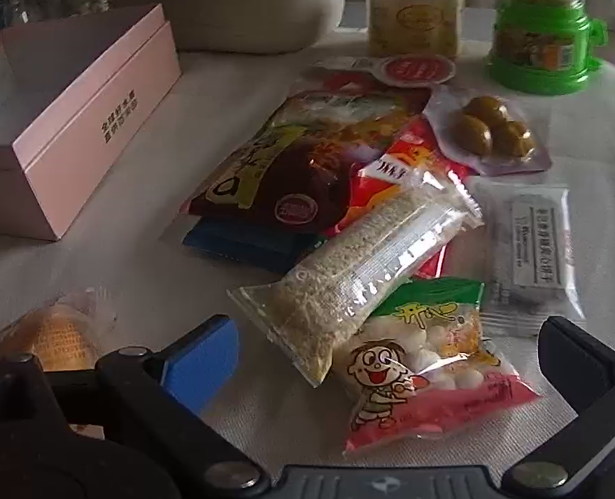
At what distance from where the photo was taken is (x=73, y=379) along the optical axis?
0.296 ft

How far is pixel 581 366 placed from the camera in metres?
0.104

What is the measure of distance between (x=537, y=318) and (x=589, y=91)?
235mm

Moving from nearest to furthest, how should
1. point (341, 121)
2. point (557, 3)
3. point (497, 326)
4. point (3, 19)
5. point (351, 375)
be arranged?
point (351, 375)
point (497, 326)
point (341, 121)
point (557, 3)
point (3, 19)

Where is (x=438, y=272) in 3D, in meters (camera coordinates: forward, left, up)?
(0.232, -0.059, -0.011)

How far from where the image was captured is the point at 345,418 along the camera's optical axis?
18.9cm

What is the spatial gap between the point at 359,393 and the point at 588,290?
119 mm

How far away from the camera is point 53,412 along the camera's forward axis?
0.072 metres

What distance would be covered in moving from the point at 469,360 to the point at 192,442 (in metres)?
0.140

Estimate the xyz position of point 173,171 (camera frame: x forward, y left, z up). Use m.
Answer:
(0.323, 0.086, 0.048)

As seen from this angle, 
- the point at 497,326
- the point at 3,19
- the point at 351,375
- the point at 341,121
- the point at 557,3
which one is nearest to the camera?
the point at 351,375

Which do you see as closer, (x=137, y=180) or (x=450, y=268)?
(x=450, y=268)

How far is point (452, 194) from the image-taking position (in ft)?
0.811

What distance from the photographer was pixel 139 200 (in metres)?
0.305

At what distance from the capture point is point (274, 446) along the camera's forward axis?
0.183 meters

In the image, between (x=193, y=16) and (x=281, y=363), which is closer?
(x=281, y=363)

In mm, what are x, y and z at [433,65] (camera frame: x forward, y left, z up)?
(363, -92, 137)

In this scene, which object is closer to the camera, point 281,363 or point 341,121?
point 281,363

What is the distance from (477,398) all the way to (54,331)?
15.8cm

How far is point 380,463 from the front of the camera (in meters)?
0.174

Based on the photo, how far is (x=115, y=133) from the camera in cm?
34.1

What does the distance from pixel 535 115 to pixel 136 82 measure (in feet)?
0.946

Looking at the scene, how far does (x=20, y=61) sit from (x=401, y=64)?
1.215 ft
